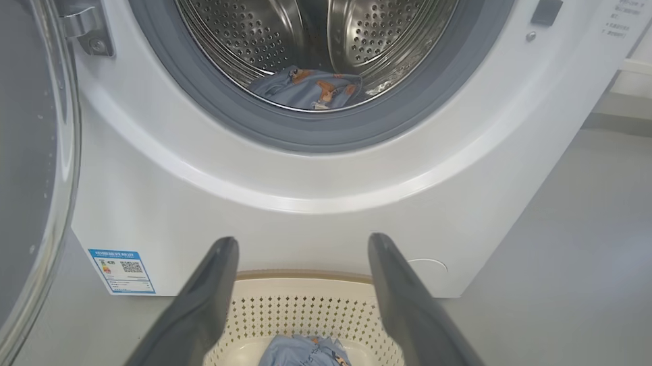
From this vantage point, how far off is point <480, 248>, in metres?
0.490m
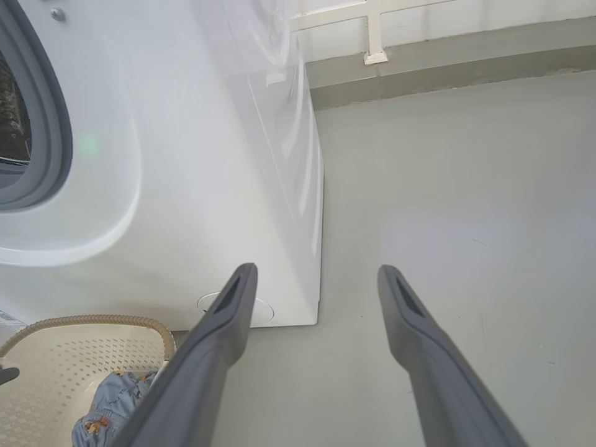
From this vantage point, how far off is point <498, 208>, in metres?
0.549m
